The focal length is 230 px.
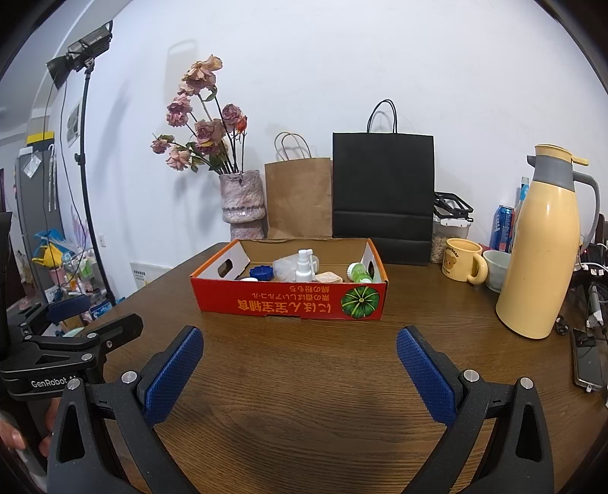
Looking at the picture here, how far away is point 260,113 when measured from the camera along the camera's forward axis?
24.34 inches

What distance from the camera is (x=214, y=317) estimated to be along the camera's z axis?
0.379m

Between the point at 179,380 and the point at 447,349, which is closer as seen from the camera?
the point at 179,380

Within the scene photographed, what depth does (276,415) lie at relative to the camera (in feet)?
0.663

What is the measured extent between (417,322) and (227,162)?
584 mm

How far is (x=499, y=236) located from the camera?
490 mm

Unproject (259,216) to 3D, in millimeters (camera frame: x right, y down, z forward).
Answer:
(-118, -118, 655)

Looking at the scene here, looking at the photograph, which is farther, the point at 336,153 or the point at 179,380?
the point at 336,153

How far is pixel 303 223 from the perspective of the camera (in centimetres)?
63.3

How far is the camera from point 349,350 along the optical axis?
29.2cm

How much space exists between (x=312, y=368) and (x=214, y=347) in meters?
0.145

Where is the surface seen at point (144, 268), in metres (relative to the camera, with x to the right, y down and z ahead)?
(-0.843, 0.059, 1.059)

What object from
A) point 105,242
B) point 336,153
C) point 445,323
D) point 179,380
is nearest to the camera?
point 179,380

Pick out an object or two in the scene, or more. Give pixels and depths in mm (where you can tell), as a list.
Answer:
- phone (587, 358)
- yellow mug (464, 260): 417 mm
- yellow thermos jug (541, 258)

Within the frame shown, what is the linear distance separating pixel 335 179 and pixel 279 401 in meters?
0.480

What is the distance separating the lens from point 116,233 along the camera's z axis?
3.500 feet

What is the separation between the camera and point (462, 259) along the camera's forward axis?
41.9cm

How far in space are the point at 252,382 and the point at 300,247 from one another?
0.358 metres
